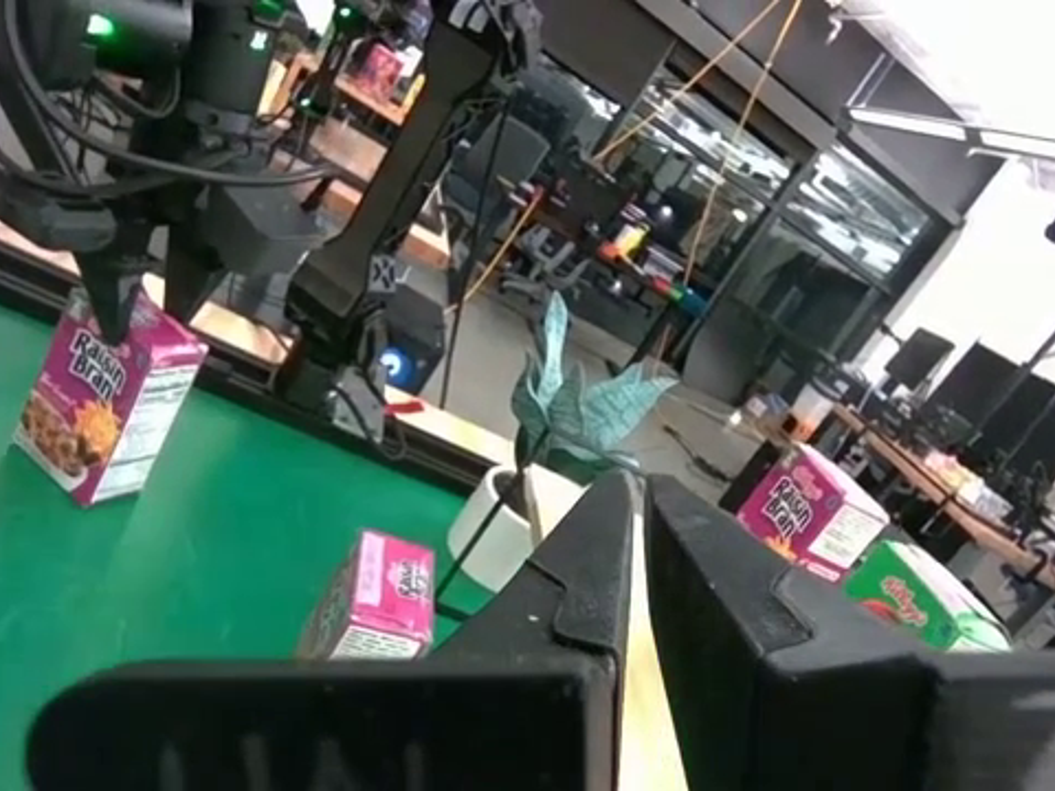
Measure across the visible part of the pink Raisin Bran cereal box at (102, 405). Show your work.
True size ~ 13.2 cm
Endpoints: (65, 490), (148, 301)
Apparent size = sqrt((148 - 65)**2 + (490 - 301)**2) = 206 px
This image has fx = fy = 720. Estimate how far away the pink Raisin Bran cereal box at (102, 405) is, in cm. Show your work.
Depth = focal length * true size / apparent size = 720 * 13.2 / 206 = 46.1 cm
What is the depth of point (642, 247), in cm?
486.1
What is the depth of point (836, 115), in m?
4.767
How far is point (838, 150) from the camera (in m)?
4.875
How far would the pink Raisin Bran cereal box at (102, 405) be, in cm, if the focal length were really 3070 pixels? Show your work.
Depth = focal length * true size / apparent size = 3070 * 13.2 / 206 = 196.7 cm
